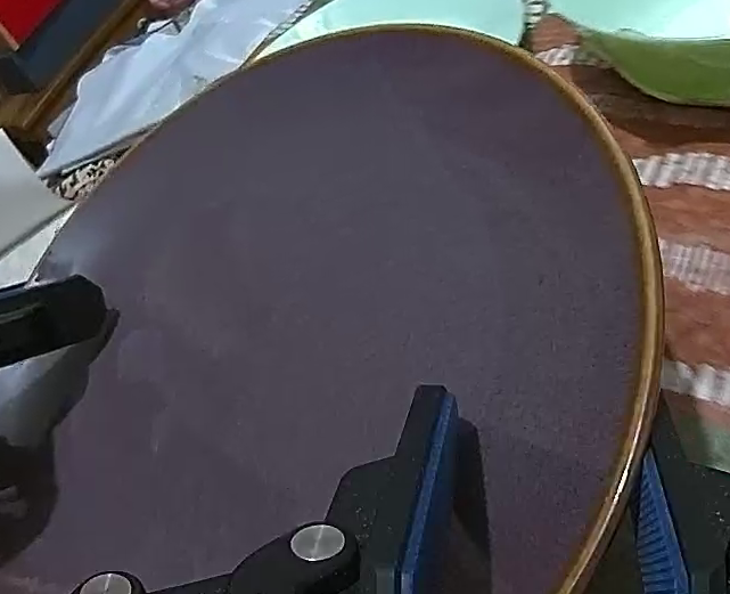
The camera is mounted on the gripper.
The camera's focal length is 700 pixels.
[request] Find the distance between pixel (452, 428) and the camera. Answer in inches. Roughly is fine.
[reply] About 4 in from the camera.
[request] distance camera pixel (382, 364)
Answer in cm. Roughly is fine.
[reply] That's 14 cm.
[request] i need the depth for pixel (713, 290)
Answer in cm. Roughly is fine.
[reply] It's 18 cm away.
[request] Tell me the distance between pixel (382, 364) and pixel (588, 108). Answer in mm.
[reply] They're about 67 mm apart.
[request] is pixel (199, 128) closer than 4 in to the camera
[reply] no
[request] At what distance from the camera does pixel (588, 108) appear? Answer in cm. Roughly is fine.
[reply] That's 13 cm.
